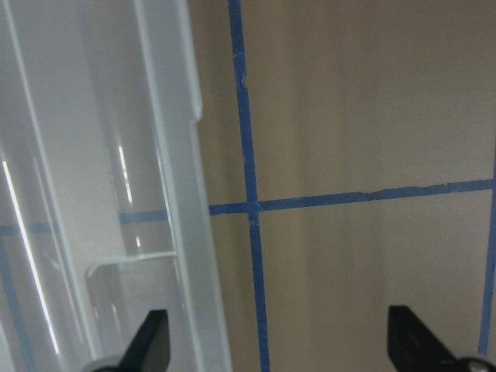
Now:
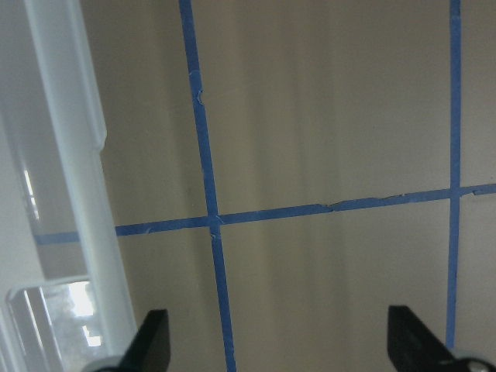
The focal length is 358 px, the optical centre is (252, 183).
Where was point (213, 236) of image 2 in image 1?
[251, 223]
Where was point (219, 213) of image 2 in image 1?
[258, 199]
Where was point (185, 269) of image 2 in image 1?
[222, 255]
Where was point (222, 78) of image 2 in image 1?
[266, 61]
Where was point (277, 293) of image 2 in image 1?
[313, 282]
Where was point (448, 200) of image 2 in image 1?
[490, 191]
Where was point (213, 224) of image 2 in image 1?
[252, 210]
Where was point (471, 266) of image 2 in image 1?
out of view
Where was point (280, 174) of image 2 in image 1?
[322, 161]
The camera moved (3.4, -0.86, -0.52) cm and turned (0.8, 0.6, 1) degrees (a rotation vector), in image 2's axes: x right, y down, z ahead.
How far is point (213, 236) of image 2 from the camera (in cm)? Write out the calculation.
Same point in image 1: (251, 223)
Lens distortion: small
Without the rotation = (251, 223) rotated by (-0.8, -0.6, -1) degrees = (248, 228)
Disparity in x = 248 - 213 = 35 px
Pixels from centre = 248 - 252 = -4 px
Depth = (focal length * move right - pixels from centre * move ahead) / disparity = (358 * 3.4 - (-4) * (-0.52)) / 35 = (1217.2 - 2.08) / 35 = 1215.12 / 35 = 34.7 cm
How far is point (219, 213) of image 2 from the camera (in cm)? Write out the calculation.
Same point in image 1: (258, 199)
Lens distortion: small
Without the rotation = (258, 199) rotated by (-0.8, -0.6, -1) degrees = (255, 204)
Disparity in x = 255 - 219 = 36 px
Pixels from centre = 255 - 252 = 3 px
Depth = (focal length * move right - pixels from centre * move ahead) / disparity = (358 * 3.4 - 3 * (-0.52)) / 36 = (1217.2 - (-1.56)) / 36 = 1218.76 / 36 = 33.9 cm
